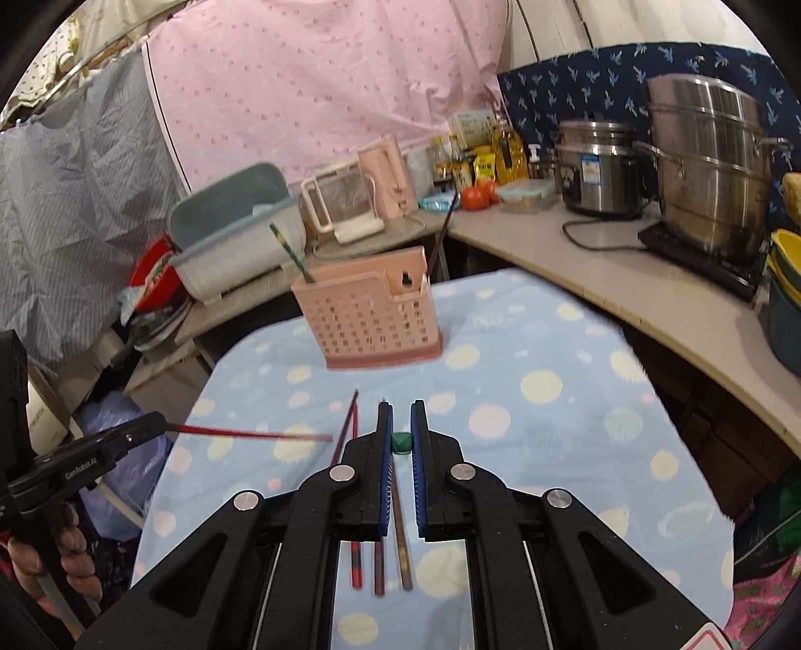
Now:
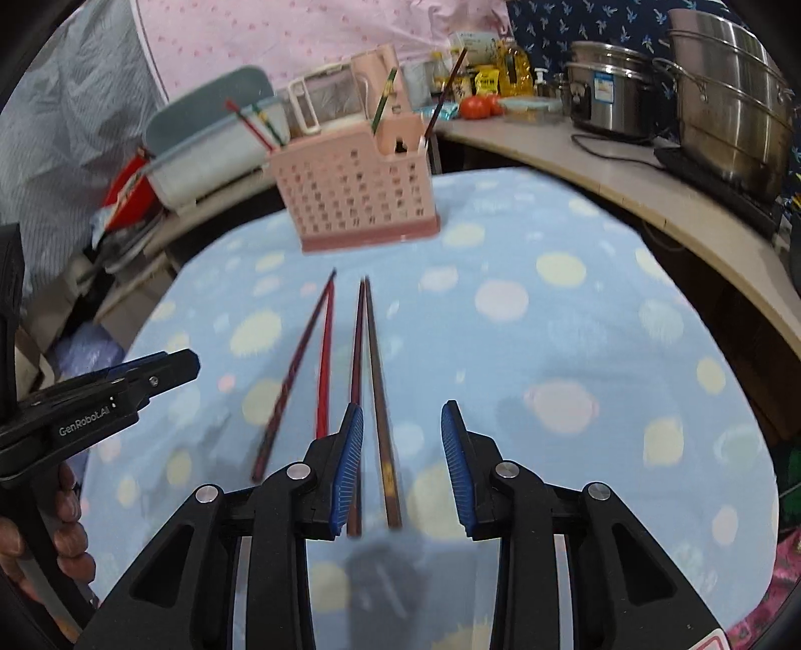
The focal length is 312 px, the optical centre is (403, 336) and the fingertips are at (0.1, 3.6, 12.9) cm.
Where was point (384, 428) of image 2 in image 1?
[399, 521]
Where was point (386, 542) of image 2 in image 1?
[401, 599]
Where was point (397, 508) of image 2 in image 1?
[409, 576]
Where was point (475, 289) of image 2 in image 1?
[469, 412]
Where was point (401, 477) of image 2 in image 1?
[411, 556]
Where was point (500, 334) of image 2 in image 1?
[486, 448]
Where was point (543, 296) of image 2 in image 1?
[524, 414]
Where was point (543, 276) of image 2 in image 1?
[525, 395]
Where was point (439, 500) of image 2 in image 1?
[437, 573]
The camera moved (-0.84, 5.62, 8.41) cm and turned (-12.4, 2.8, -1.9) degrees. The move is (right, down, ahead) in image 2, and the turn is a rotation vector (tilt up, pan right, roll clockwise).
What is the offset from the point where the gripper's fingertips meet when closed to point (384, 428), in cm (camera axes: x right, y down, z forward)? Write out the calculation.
In image 1: (399, 521)
Lens distortion: too large to triangulate
Estimated depth ≈ 19.9 cm
Right of the camera ≈ -1.2 cm
Down from the camera ≈ 6.1 cm
From the fingertips = (right, down, depth) - fingertips = (-1.2, 6.1, 19.9) - (0.1, 3.6, 12.9) = (-1.3, 2.5, 7.0) cm
Would closing now pinch that exact spot? no
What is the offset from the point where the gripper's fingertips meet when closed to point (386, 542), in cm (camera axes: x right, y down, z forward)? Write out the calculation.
In image 1: (401, 599)
Lens distortion: too large to triangulate
Estimated depth ≈ 14.9 cm
Right of the camera ≈ -1.0 cm
Down from the camera ≈ 11.8 cm
From the fingertips = (right, down, depth) - fingertips = (-1.0, 11.8, 14.9) - (0.1, 3.6, 12.9) = (-1.1, 8.2, 2.0) cm
Would closing now pinch that exact spot? no
